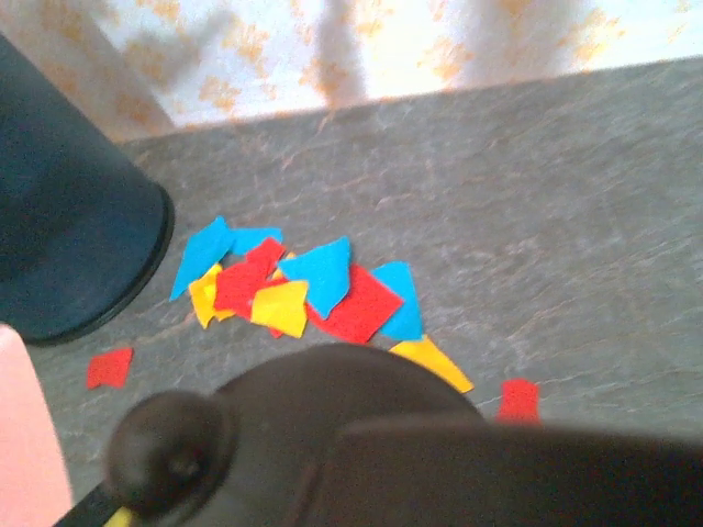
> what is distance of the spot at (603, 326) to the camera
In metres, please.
Somewhere near 0.308 m.
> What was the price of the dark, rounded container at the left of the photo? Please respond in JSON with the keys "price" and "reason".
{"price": null, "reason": "The price cannot be determined from the photo."}
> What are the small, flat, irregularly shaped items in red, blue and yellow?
They are scraps of a thin, brightly coloured material.
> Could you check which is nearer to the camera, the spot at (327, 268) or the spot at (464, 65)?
Pretty sure it's the spot at (327, 268).
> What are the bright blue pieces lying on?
The bright blue pieces are lying on a grey surface with a faint veined pattern.
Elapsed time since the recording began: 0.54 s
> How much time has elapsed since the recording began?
The elapsed time since the recording began is 0.54 s.
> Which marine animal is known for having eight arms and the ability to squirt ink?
The octopus
